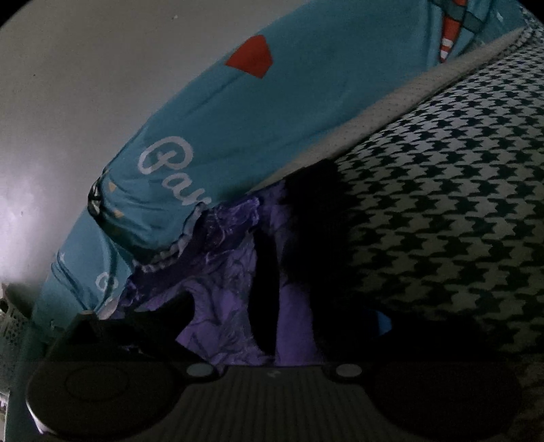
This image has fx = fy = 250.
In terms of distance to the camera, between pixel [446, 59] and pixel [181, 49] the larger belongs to pixel [181, 49].
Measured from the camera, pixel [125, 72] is 12 in away.
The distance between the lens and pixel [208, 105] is 11 in.
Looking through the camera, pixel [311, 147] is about 11 in away.
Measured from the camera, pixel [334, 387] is 2 in away.
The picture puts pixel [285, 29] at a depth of 9 in.
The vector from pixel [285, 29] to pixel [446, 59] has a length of 8 in.
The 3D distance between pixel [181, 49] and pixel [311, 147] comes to 10 in.
